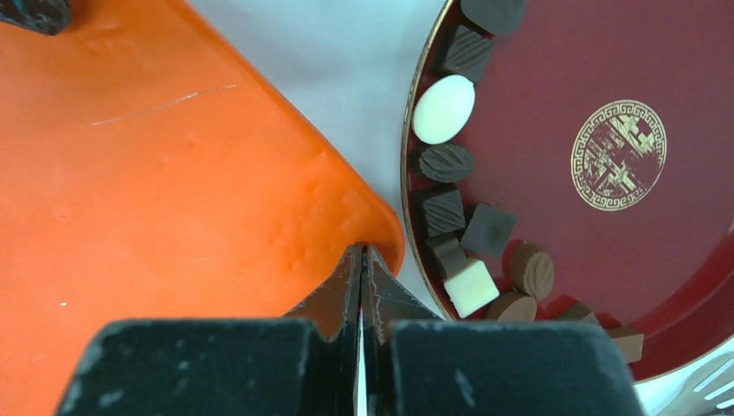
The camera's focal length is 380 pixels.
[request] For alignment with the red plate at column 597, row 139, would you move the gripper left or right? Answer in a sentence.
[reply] From the hand's current position, the red plate at column 597, row 139 is to the right.
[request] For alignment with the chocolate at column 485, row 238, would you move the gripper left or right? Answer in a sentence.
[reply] From the hand's current position, the chocolate at column 485, row 238 is to the right.
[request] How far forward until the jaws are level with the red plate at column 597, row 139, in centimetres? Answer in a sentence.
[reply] Along the tool axis, the red plate at column 597, row 139 sits beyond the tool tip by 9.8 centimetres.
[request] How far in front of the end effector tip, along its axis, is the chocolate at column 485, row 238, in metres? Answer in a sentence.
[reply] The forward distance from the fingertips along the tool axis to the chocolate at column 485, row 238 is 0.040 metres.
